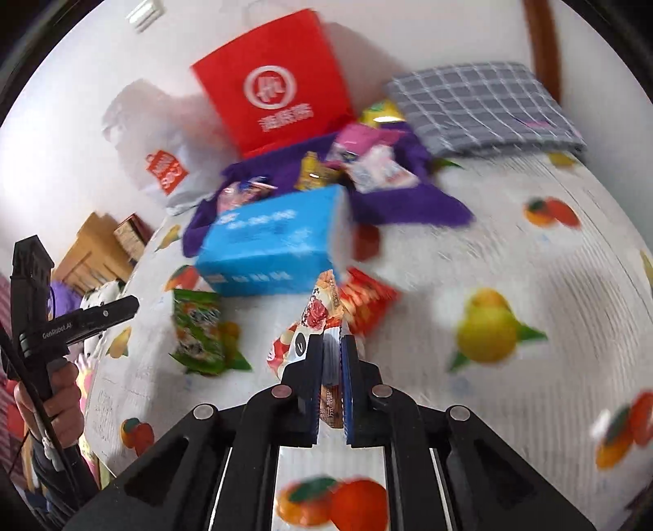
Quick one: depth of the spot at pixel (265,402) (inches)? 2.8 in
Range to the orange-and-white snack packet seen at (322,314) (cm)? 12.6 cm
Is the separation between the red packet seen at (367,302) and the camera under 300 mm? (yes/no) yes
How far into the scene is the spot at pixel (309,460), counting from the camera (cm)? 14.3 cm
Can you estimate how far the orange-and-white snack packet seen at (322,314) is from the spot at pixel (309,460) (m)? 0.112 m
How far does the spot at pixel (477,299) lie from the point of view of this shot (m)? 0.176 m
